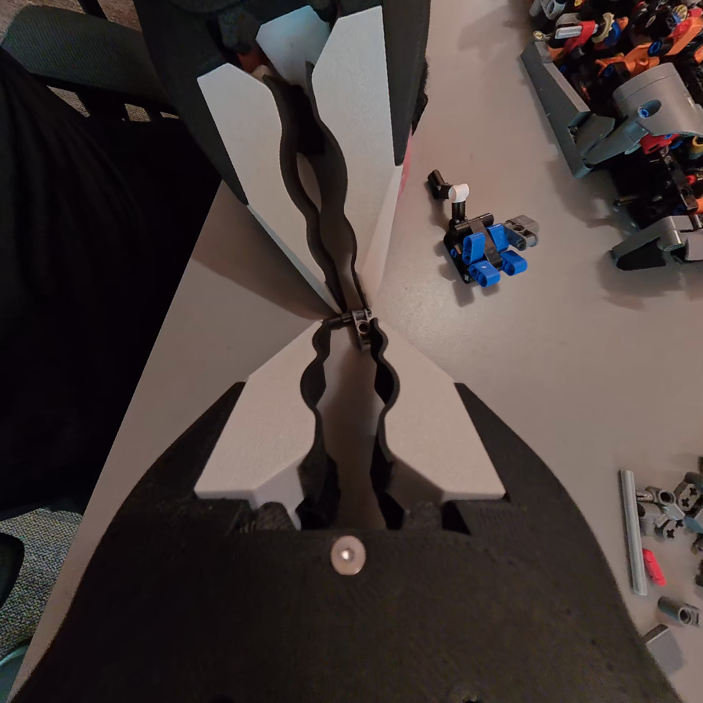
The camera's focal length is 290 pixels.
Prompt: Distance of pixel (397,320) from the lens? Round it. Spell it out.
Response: sixteen centimetres

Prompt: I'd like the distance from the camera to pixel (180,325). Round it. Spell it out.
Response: fifteen centimetres

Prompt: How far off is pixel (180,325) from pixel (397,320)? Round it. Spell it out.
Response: eleven centimetres

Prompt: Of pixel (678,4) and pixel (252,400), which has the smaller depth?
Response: pixel (252,400)

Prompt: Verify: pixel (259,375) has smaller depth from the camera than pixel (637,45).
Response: yes

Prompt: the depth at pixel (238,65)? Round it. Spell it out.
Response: eleven centimetres

